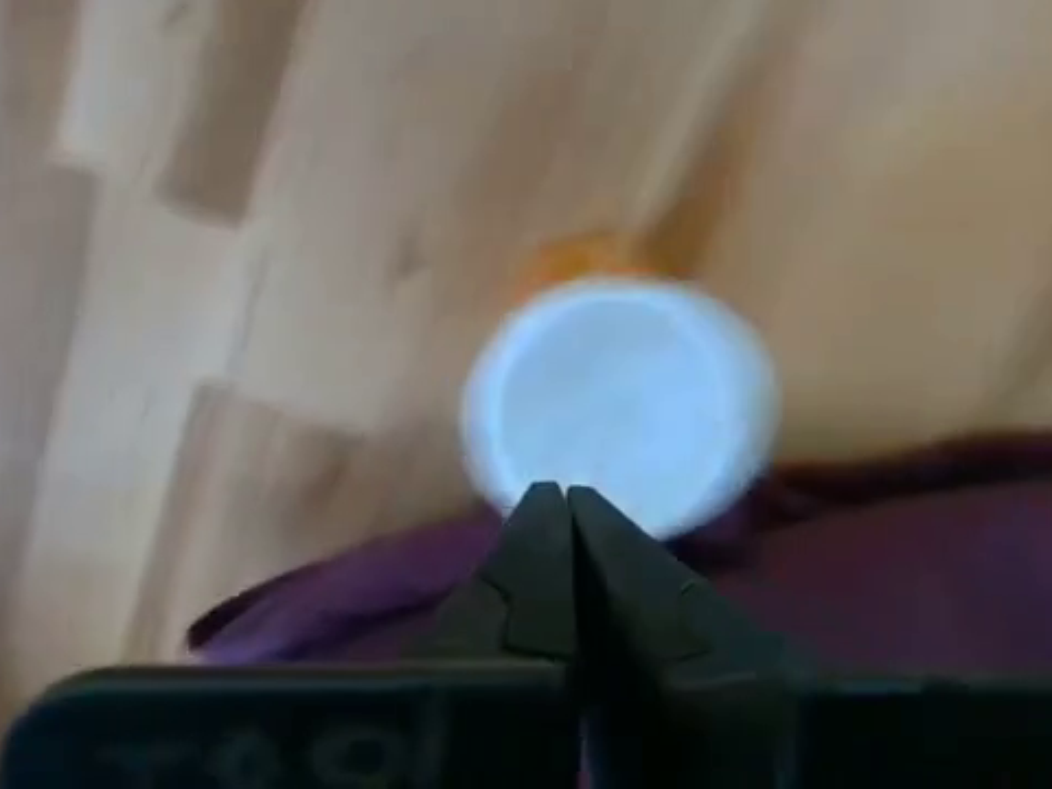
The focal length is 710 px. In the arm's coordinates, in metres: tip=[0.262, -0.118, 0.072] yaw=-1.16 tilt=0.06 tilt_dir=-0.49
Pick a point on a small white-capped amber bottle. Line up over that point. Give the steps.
Small white-capped amber bottle: pixel (616, 406)
Where the gripper would land: (532, 385)
Error right in the picture ≈ 0.009 m
Error up in the picture ≈ 0.015 m (as if seen from straight overhead; perspective puts the point's pixel below the landing spot)
Picture right, in the arm's axes = (cos(yaw), sin(yaw)) = (cos(-1.16), sin(-1.16)) = (0.399, -0.917)
Picture up, in the arm's axes = (-sin(yaw), cos(yaw)) = (0.917, 0.399)
Move = error right × picture right + error up × picture up = 0.009 × (0.399, -0.917) + 0.015 × (0.917, 0.399) = (0.017, -0.002) m
Goal = tip + move = (0.262, -0.118) + (0.017, -0.002) = (0.279, -0.120) m
Distance to move = √(0.017² + (-0.002)²) = 0.017 m
Lined up before moving (within 0.02 m)? 0.017 < 0.02, so yes
